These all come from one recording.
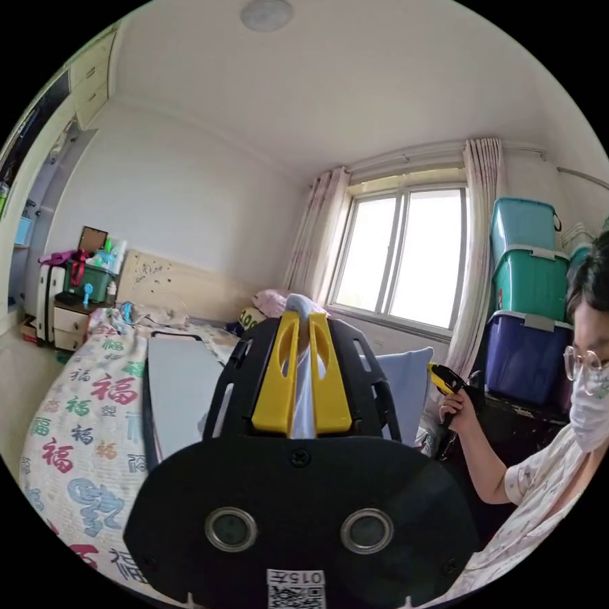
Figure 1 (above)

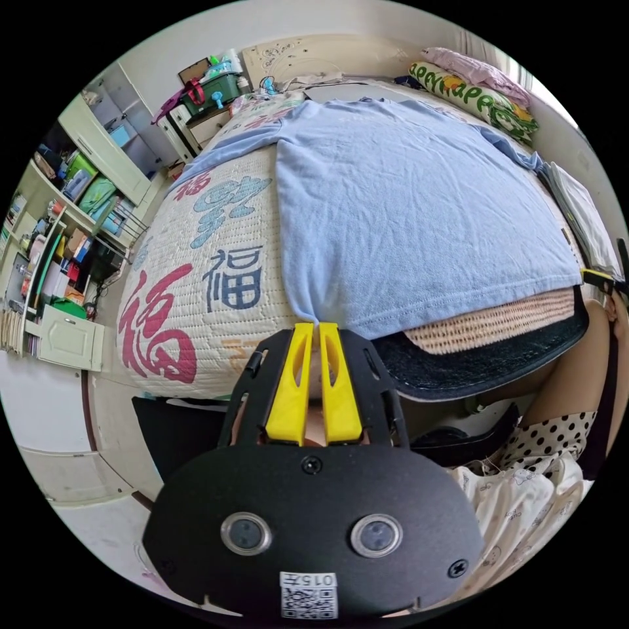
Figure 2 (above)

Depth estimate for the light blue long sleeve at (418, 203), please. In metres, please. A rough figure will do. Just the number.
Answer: 0.3
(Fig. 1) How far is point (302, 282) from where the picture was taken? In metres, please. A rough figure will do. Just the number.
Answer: 4.0
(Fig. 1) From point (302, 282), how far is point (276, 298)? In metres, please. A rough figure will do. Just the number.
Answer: 0.9
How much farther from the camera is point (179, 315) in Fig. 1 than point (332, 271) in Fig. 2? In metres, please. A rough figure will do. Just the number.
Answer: 2.7
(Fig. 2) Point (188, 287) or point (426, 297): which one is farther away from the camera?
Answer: point (188, 287)
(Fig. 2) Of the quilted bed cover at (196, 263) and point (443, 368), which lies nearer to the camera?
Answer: point (443, 368)
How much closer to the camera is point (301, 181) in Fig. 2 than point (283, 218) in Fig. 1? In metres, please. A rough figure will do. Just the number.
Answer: 4.1
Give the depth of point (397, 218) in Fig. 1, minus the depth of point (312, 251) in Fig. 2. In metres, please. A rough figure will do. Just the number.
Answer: 2.9
